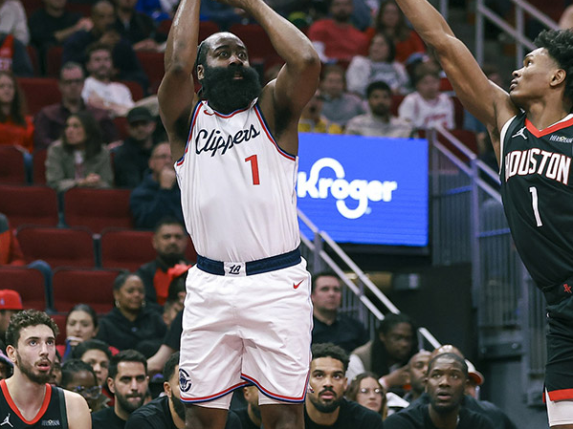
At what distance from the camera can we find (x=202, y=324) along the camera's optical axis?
556cm

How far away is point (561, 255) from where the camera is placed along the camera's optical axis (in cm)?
509

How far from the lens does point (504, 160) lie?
5.30m

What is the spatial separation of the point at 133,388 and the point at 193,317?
273cm

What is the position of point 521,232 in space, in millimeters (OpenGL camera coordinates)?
(903, -70, -5204)

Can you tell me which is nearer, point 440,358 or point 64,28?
point 440,358

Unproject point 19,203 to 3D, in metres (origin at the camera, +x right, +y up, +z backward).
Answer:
(-2.32, 0.09, -11.74)

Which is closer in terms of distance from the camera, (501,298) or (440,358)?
(440,358)

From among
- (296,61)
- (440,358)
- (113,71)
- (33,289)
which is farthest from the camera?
(113,71)

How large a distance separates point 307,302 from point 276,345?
0.27m

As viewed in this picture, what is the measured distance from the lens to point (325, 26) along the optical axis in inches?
588

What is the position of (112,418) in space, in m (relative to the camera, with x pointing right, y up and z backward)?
(-1.08, -1.27, -8.39)

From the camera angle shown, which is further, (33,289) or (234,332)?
(33,289)

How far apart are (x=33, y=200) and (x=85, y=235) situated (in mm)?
718

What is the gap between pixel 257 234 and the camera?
5.57m

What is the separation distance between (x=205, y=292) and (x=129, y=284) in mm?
4527

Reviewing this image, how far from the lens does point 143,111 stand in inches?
483

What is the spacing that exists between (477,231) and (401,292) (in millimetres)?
867

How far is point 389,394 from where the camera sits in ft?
31.2

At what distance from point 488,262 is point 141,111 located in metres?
3.39

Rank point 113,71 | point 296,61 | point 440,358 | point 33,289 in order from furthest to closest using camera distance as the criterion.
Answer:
1. point 113,71
2. point 33,289
3. point 440,358
4. point 296,61

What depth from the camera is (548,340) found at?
526 centimetres

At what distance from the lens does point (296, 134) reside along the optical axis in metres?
5.71
